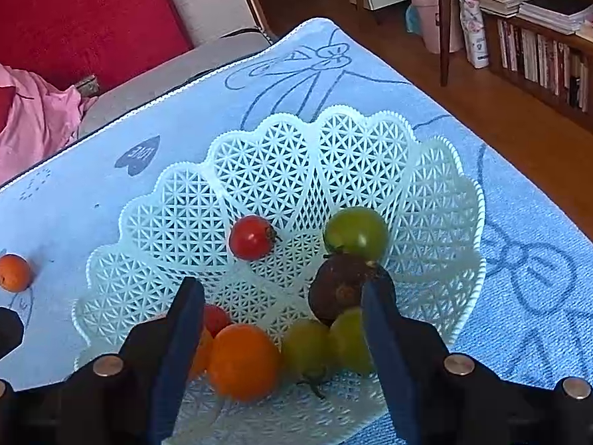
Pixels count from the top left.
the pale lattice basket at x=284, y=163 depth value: 0.277 metres
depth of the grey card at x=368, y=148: can't see any grey card
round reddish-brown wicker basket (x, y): no round reddish-brown wicker basket in this image
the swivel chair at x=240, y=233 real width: not found
